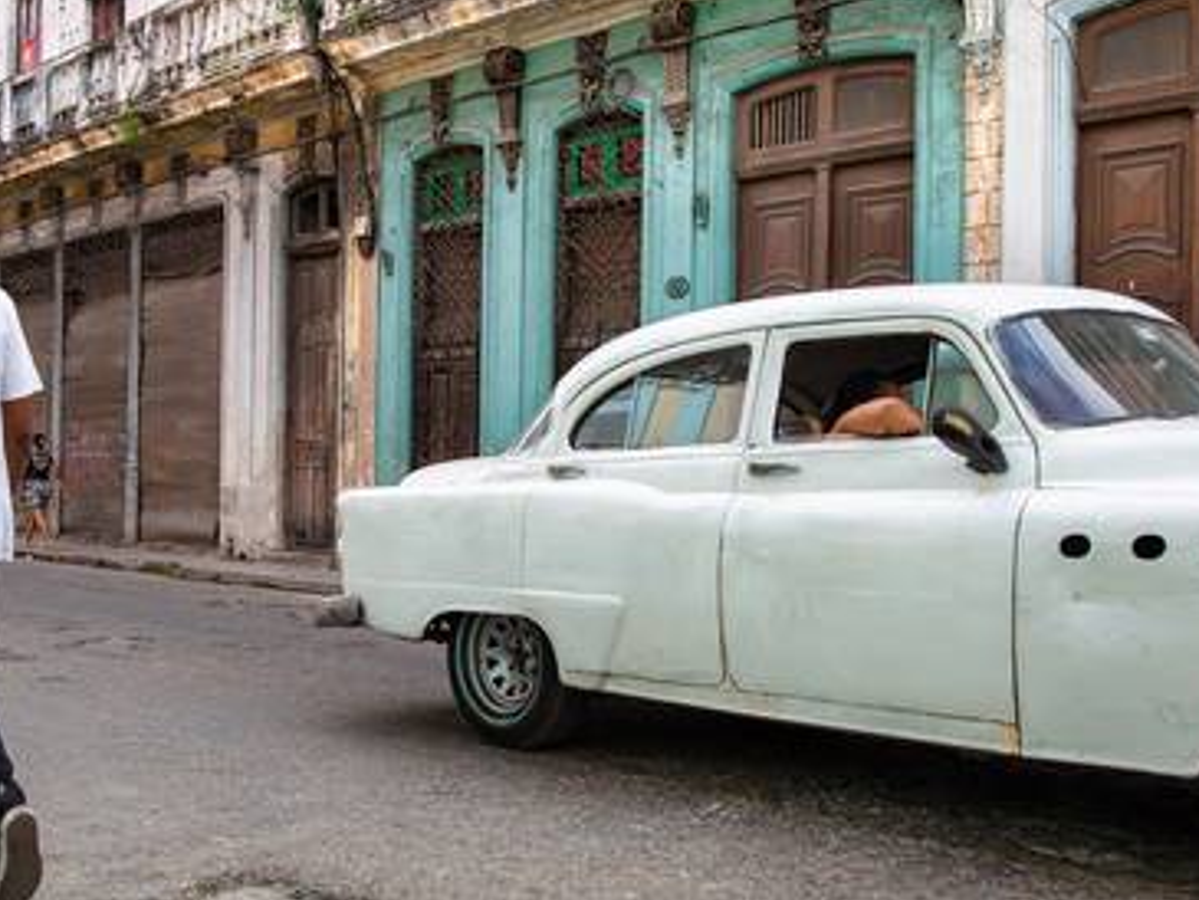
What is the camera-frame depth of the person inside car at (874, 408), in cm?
490.2
